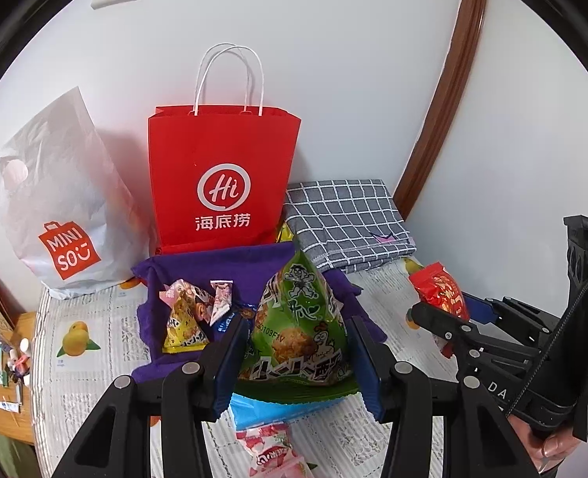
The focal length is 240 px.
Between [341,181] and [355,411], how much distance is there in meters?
0.51

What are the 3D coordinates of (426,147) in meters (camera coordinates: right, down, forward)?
(0.388, -0.279, 0.599)

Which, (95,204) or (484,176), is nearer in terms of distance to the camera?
(95,204)

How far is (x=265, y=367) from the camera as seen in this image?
0.317 ft

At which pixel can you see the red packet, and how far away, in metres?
[442,292], 0.151 metres

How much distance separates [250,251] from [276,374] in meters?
0.35

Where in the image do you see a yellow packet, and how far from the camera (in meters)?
(185,327), 0.259 meters

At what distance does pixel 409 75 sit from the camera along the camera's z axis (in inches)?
17.96

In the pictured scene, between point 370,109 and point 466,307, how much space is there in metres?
0.50

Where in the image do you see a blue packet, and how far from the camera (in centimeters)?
(277, 413), 20.6 centimeters

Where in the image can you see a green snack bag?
[301,333]

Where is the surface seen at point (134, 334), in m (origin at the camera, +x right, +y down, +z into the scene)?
(-0.239, 0.136, 0.280)

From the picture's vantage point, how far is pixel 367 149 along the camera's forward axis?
576 mm

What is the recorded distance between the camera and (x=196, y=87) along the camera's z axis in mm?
321

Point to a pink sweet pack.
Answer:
[275, 458]

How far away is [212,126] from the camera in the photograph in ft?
0.94

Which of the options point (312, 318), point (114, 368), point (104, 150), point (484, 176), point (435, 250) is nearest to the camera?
point (312, 318)

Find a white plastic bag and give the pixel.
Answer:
(61,199)

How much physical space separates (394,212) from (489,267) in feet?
1.07

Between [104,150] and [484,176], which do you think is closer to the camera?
[104,150]

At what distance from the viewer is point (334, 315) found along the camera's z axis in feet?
0.34

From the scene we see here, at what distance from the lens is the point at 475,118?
0.46 metres

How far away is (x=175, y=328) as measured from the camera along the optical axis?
256 mm
